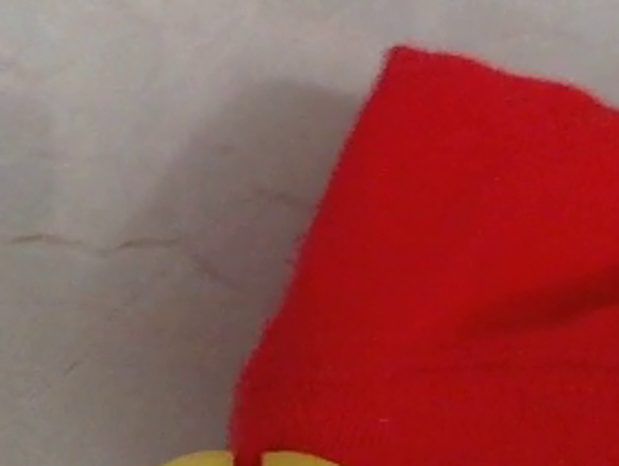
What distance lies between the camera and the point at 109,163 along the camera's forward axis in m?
0.14

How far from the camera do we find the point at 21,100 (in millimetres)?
135

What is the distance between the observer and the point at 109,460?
145 mm

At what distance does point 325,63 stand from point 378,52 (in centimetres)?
1.1

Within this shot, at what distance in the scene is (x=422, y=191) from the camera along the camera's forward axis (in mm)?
138

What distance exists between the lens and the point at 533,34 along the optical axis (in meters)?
0.17

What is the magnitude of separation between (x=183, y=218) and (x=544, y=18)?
8.2 centimetres

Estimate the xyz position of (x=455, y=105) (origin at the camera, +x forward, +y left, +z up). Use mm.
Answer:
(141, -23, 21)

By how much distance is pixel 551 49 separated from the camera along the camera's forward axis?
0.566 ft

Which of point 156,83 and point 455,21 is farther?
point 455,21

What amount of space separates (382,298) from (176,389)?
1.56 inches

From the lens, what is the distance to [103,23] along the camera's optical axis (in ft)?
0.46

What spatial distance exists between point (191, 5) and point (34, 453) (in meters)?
0.08

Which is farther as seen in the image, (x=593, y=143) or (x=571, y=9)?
(x=571, y=9)

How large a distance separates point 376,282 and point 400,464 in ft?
0.09

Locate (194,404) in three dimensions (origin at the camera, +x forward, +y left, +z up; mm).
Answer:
(150, 20, -29)

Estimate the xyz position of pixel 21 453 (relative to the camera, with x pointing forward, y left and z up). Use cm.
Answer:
(13.9, 4.6, -3.5)

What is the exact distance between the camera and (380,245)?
135 millimetres

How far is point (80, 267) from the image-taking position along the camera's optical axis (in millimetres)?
141

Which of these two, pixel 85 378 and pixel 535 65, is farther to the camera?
pixel 535 65
